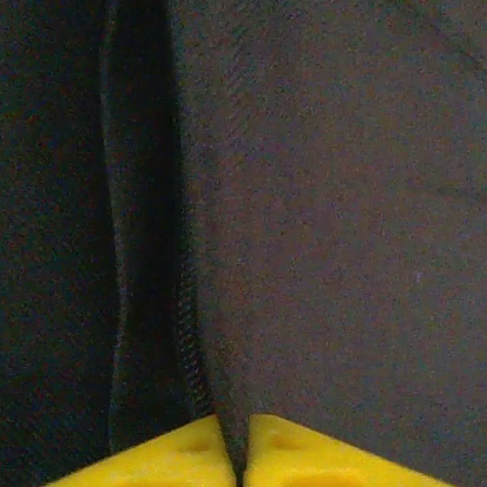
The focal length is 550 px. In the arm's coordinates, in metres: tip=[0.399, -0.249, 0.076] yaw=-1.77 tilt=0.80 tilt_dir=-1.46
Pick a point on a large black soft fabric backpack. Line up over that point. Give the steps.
Large black soft fabric backpack: at (328, 170)
Where the gripper would land: (131, 378)
Offset right in the image ≈ 0.071 m
Offset up in the image ≈ 0.039 m
Image right, in the arm's axes = (cos(yaw), sin(yaw)) = (cos(-1.77), sin(-1.77)) = (-0.198, -0.980)
Image up, in the arm's axes = (-sin(yaw), cos(yaw)) = (0.980, -0.198)
Move = offset right × image right + offset up × image up = 0.071 × (-0.198, -0.980) + 0.039 × (0.980, -0.198) = (0.024, -0.077) m
New position = tip + move = (0.399, -0.249) + (0.024, -0.077) = (0.423, -0.326) m
Distance to move = √(0.024² + (-0.077)²) = 0.081 m
Already lined up (within 0.02 m)? 0.081 ≥ 0.02, so no
